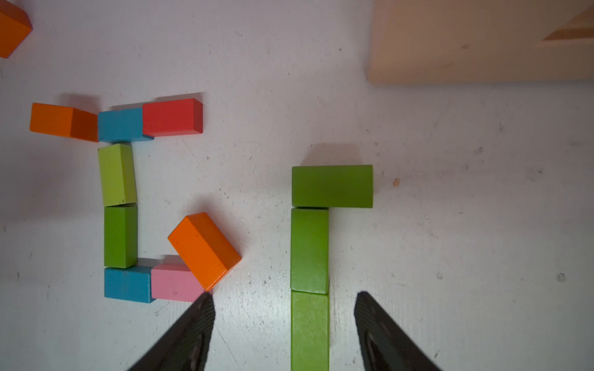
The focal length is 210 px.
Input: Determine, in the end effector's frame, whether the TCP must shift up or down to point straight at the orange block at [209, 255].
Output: Down.
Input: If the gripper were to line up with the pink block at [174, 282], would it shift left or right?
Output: Left.
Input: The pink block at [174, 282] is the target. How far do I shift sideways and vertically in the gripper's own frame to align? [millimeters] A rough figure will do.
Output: Left by 112 mm; down by 83 mm.
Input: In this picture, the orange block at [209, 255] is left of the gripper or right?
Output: Left.
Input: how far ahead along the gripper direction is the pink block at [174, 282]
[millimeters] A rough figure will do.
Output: Approx. 79 mm.
